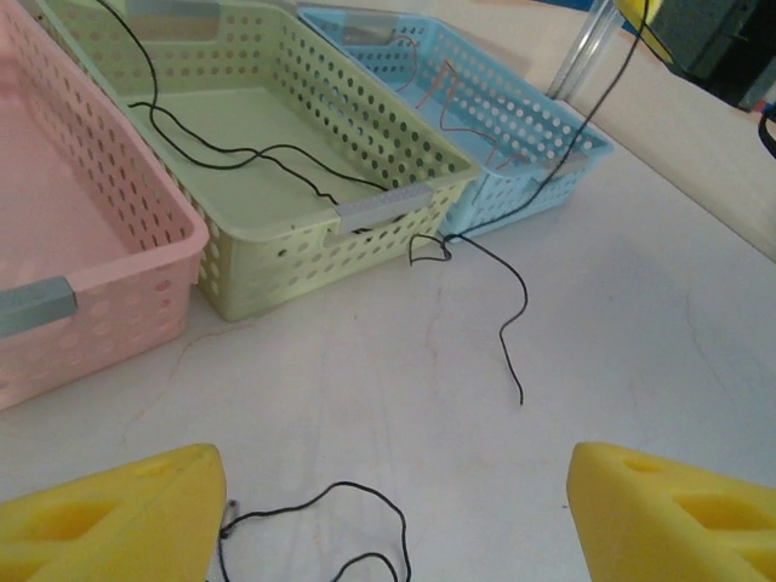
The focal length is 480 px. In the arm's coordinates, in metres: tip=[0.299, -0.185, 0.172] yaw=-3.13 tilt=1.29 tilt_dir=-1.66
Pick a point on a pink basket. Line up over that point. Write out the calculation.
Pink basket: at (103, 241)
Spot straight below the gripper: below the image
Offset right in the image ≈ -0.148 m
Offset up in the image ≈ 0.200 m
Image right, in the arm's axes = (cos(yaw), sin(yaw)) = (cos(-3.13), sin(-3.13)) = (-1.000, -0.012)
Image up, in the arm's axes = (-sin(yaw), cos(yaw)) = (0.012, -1.000)
Move = offset right · image right + offset up · image up = -0.148 · (-1.000, -0.012) + 0.200 · (0.012, -1.000) = (0.150, -0.198) m
New position = tip + move = (0.299, -0.185) + (0.150, -0.198) = (0.449, -0.383) m
Distance to move = √(0.150² + (-0.198)²) = 0.248 m
Already lined up (within 0.02 m)? 0.248 ≥ 0.02, so no
